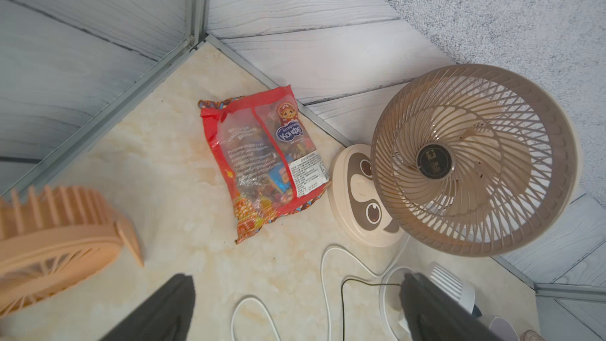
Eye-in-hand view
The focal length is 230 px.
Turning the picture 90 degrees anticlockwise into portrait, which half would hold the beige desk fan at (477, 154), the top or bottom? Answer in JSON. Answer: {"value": "top"}
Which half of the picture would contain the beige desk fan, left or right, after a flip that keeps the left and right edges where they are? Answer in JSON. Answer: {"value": "right"}
